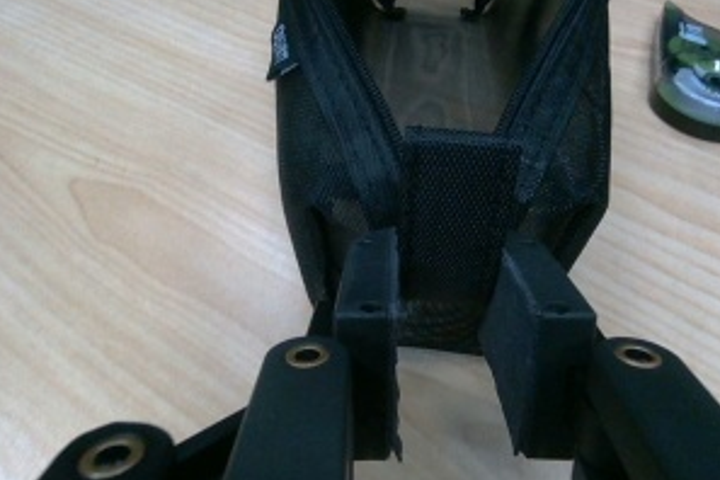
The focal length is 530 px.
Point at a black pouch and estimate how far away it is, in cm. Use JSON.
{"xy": [444, 103], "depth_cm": 22.3}
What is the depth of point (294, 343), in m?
0.074
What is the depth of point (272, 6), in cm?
27.3
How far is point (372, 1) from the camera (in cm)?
26.0
